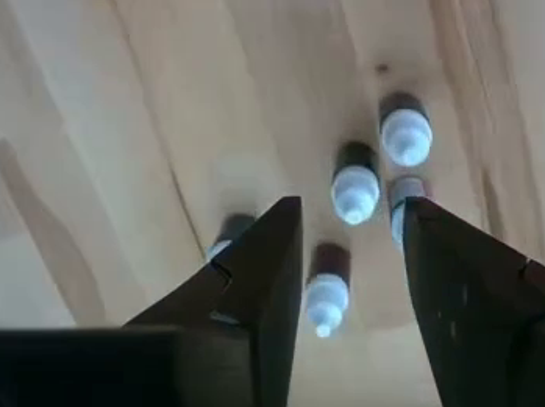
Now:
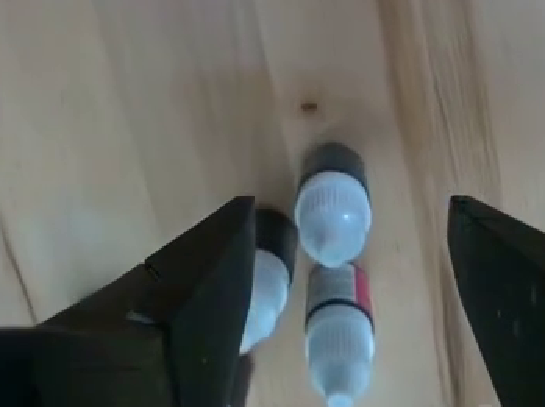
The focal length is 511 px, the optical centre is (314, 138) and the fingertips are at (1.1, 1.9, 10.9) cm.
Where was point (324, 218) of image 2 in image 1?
[403, 136]
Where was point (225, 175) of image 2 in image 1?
[326, 120]
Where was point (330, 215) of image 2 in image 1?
[404, 136]
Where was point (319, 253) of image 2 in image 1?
[402, 158]
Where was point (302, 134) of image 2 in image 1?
[378, 87]
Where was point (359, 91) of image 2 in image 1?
[418, 55]
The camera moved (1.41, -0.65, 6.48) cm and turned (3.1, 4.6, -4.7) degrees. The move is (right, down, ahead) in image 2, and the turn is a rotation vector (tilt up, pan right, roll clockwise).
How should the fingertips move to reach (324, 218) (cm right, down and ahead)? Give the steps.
In image 1: (403, 136)
Lens distortion: small
With the camera's turn undone = (403, 136) rotated by (-3.1, -4.6, 4.7) degrees = (360, 169)
Disparity in y = 169 - 218 = -49 px
Pixels from centre = 169 - 138 = 31 px
Depth = (focal length * move down - pixels from centre * move ahead) / disparity = (511 * (-0.65) - 31 * 6.48) / (-49) = (-332.15 - 200.88) / (-49) = -533.03 / (-49) = 10.9 cm
Right of the camera = (x - centre x) * depth / focal length = (324 - 314) * 10.9 / 511 = 0.2 cm
Down from the camera = (y - centre y) * depth / focal length = (218 - 138) * 10.9 / 511 = 1.7 cm
From the fingertips = (right, down, depth) - fingertips = (0.2, 1.7, 10.9) - (1.1, 1.9, 10.9) = (-0.9, -0.2, 0.0) cm
Is that point where the fingertips would close? yes
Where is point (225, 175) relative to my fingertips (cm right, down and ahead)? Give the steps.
In image 1: (326, 120)
Lens distortion: small
With the camera's turn undone = (326, 120) rotated by (-3.1, -4.6, 4.7) degrees = (285, 147)
Disparity in x = 285 - 225 = 60 px
Pixels from centre = 285 - 314 = -29 px
Depth = (focal length * move right - pixels from centre * move ahead) / disparity = (511 * 1.41 - (-29) * 6.48) / 60 = (720.51 - (-187.92)) / 60 = 908.43 / 60 = 15.1 cm
Right of the camera = (x - centre x) * depth / focal length = (225 - 314) * 15.1 / 511 = -2.6 cm
Down from the camera = (y - centre y) * depth / focal length = (175 - 138) * 15.1 / 511 = 1.1 cm
From the fingertips = (right, down, depth) - fingertips = (-2.6, 1.1, 15.1) - (1.1, 1.9, 10.9) = (-3.7, -0.8, 4.2) cm
Is that point where the fingertips would close? no
